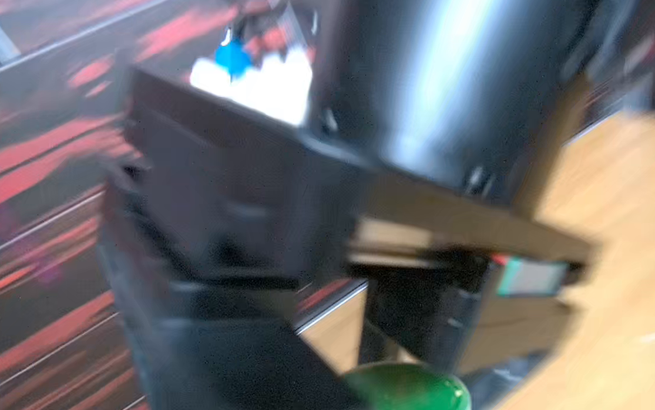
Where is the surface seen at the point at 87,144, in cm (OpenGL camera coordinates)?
(-21.2, 4.7, -41.0)

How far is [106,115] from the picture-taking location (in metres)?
0.408

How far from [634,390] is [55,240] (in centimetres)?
54.5

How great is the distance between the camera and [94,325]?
1.511 feet

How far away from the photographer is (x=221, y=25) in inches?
16.47

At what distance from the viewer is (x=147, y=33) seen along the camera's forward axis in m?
0.399

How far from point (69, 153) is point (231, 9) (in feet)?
0.632

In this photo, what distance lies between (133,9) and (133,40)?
2.3cm

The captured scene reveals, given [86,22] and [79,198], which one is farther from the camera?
[79,198]

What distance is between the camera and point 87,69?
392 mm

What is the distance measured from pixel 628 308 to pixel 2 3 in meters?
0.589

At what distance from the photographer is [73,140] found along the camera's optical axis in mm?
406

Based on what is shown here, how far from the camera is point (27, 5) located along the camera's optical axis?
36.8 centimetres

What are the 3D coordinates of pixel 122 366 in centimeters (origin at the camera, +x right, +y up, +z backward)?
(-23.4, -17.8, -48.4)

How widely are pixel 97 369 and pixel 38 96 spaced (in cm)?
27.4

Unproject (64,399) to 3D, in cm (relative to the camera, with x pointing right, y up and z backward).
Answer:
(-28.9, -20.7, -47.3)

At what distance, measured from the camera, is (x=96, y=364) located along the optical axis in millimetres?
474

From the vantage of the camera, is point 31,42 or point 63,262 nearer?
point 31,42

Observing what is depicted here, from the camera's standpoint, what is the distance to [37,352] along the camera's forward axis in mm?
447

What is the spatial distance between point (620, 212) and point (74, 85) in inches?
23.53
